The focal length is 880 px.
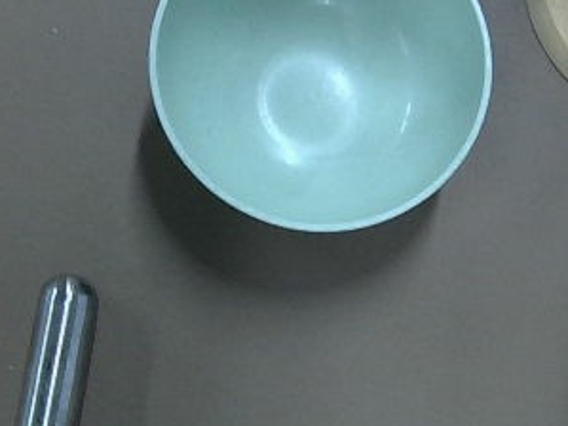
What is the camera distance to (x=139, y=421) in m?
0.378

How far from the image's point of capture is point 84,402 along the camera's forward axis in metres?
0.379

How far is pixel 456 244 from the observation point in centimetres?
38.9

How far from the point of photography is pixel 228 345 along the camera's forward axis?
1.256 feet

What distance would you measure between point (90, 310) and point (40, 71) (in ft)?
0.364

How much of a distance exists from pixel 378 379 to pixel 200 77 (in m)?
0.151

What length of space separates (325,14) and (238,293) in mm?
128

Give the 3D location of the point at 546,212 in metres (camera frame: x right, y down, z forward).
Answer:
(0.119, 0.000, 0.392)

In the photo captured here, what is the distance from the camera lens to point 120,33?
1.320 ft

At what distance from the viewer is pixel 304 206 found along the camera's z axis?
360 millimetres

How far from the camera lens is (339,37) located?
38.9 centimetres

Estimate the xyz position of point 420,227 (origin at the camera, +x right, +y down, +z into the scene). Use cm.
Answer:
(6.1, 0.6, 39.1)

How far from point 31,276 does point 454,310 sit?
0.185m

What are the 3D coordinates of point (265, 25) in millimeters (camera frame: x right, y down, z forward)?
(-8, -81, 385)

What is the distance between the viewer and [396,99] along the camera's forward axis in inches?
15.06

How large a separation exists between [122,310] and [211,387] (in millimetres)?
51

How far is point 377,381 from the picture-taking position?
381mm

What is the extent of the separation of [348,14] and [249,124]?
0.065 m
